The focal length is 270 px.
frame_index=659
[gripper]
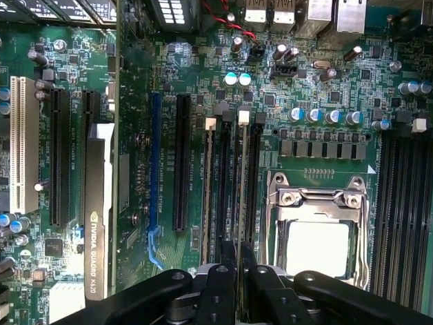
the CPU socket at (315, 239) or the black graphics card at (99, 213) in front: the black graphics card
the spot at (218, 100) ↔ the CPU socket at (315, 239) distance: 117 mm
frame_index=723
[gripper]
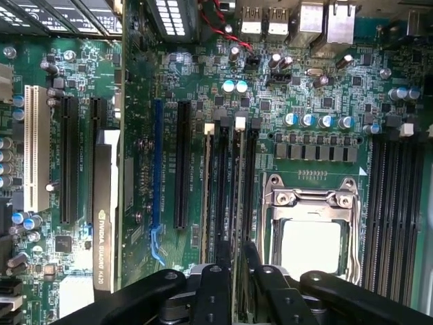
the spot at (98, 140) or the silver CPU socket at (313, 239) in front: the spot at (98, 140)
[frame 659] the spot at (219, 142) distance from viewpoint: 184 mm
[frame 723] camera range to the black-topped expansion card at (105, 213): 129 mm
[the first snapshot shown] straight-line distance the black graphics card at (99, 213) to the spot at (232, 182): 93 mm
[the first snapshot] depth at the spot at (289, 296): 86 mm
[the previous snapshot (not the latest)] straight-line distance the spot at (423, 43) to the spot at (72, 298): 298 mm
